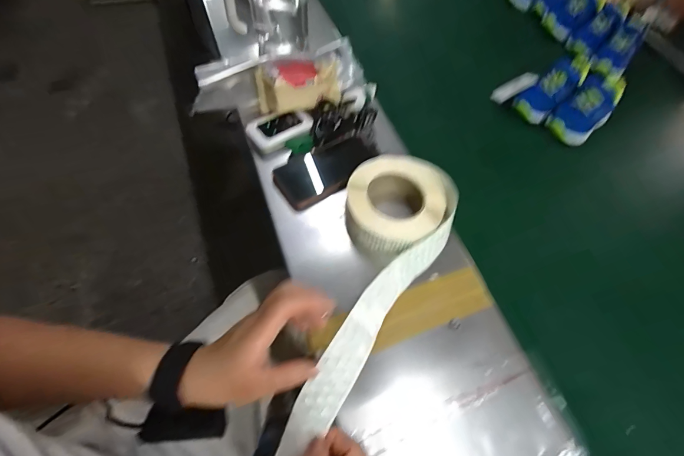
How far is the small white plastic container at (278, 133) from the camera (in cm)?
55.4
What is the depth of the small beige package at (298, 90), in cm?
56.3
